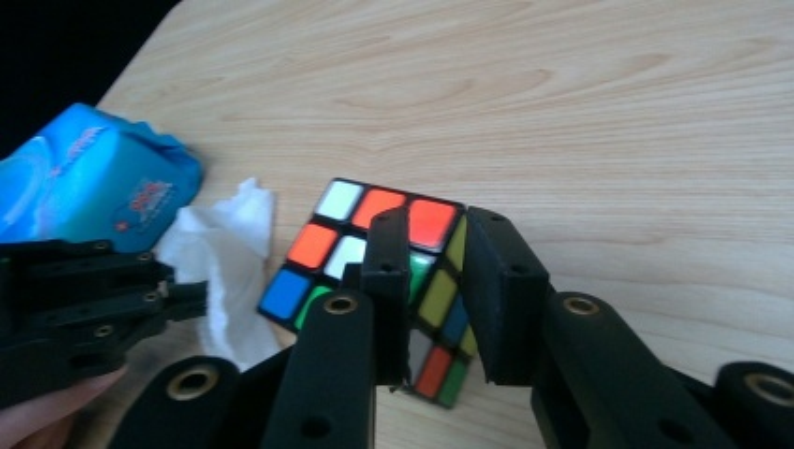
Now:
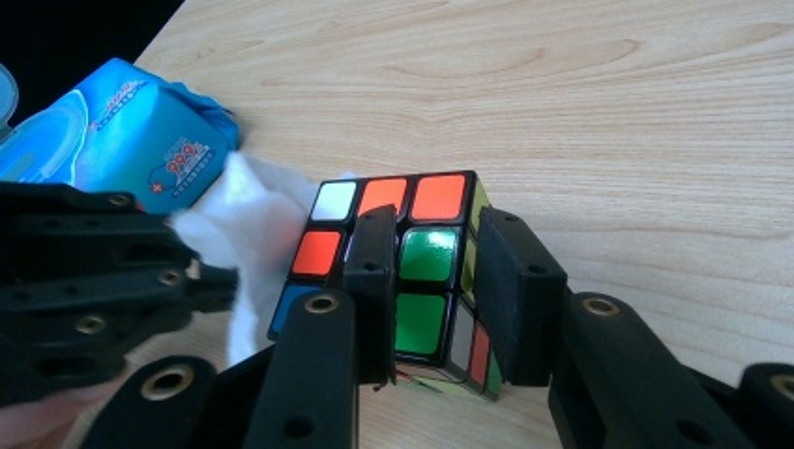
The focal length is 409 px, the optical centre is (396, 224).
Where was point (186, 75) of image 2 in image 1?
[151, 113]
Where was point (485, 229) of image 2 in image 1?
on the gripper
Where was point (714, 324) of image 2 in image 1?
hidden
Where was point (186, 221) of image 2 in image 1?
moved
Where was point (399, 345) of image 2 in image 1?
hidden
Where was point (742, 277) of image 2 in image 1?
[629, 279]
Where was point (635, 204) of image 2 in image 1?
[545, 219]
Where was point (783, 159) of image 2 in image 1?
[661, 174]
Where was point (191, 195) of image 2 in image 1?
[156, 231]
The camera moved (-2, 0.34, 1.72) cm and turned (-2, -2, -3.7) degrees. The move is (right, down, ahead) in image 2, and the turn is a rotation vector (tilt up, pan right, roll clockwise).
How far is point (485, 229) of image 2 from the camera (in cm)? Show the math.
Same point in image 1: it moves with the camera, so can't triangulate
Depth by eye: about 9.2 cm
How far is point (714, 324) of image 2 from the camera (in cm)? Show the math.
Same point in image 1: hidden, so can't triangulate
Depth by eye: about 12.1 cm
